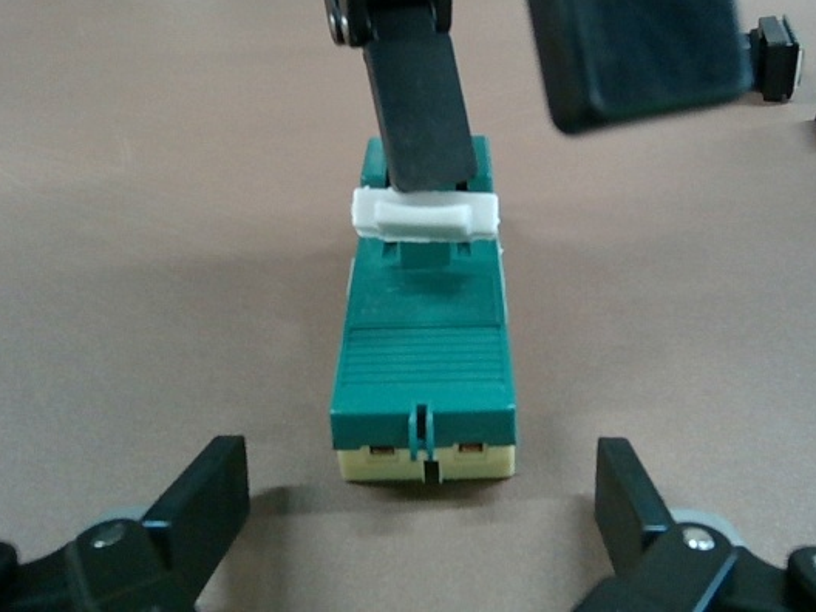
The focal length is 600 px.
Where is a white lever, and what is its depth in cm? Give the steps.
Location: (422, 214)
Edge pixels: (351, 214), (498, 214)
Apparent size = 498 − 351 = 147 px
Actual size ≈ 3.9 cm
Depth = focal length × actual size ÷ apparent size = 600 × 3.9 ÷ 147 = 15.9 cm
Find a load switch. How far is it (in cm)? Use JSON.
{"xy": [422, 348], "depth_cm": 15.1}
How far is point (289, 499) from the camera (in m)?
0.15
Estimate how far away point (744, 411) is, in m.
0.17
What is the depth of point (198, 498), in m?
0.12
